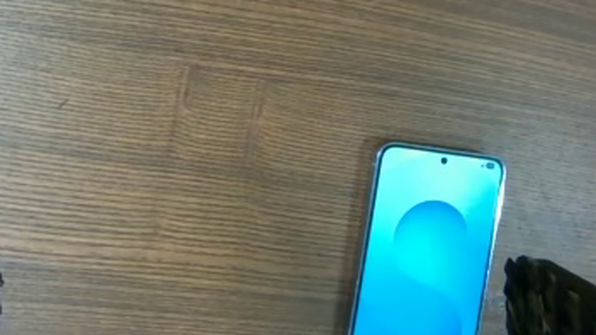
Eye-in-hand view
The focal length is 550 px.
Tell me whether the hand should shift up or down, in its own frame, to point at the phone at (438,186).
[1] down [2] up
1
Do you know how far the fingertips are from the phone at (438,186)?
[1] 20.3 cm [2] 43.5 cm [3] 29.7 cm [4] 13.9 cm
1
